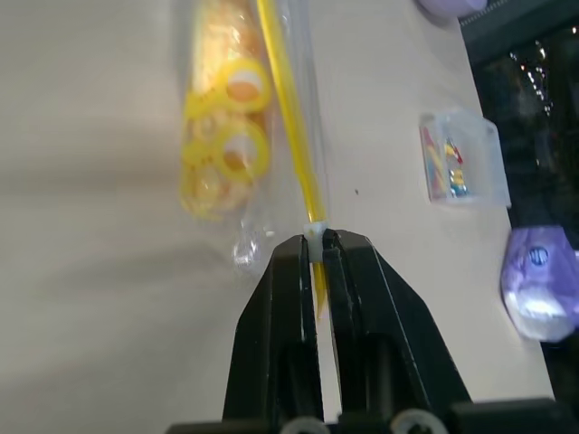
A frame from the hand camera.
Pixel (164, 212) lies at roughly 17.7 cm from the camera.
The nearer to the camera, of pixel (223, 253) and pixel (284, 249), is pixel (284, 249).
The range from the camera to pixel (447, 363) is 6.0 cm.
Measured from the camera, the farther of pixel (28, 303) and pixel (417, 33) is pixel (417, 33).
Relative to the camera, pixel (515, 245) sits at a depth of 43.1 cm.
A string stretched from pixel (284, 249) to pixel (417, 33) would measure 39.6 cm.
